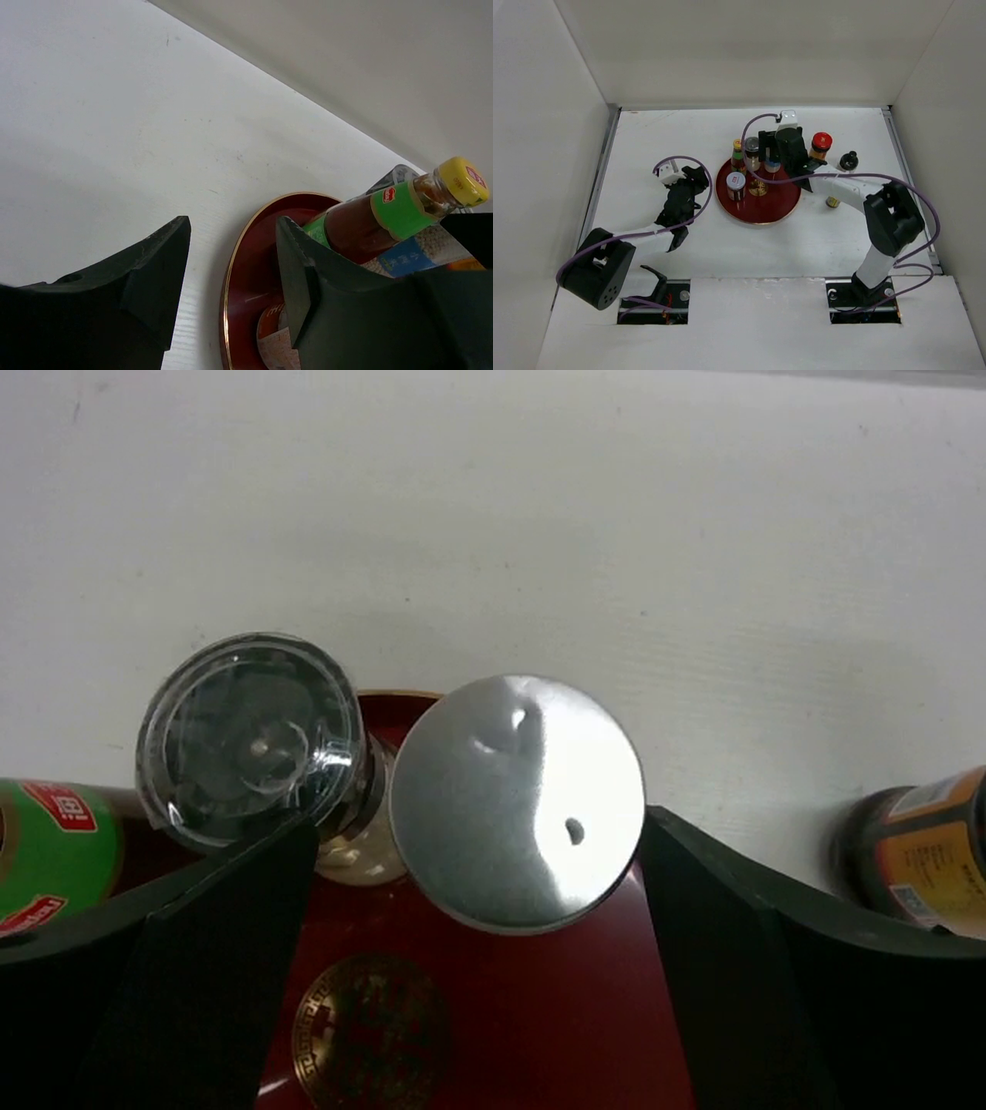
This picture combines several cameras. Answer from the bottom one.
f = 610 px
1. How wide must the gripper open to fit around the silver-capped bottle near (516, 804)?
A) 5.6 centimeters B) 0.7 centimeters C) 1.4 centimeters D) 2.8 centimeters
A
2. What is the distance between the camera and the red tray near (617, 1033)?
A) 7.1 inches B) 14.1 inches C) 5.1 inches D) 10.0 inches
D
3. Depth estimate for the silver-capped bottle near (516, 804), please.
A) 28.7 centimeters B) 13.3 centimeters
B
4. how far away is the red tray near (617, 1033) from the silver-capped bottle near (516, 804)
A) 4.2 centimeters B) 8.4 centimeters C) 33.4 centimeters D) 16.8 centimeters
D
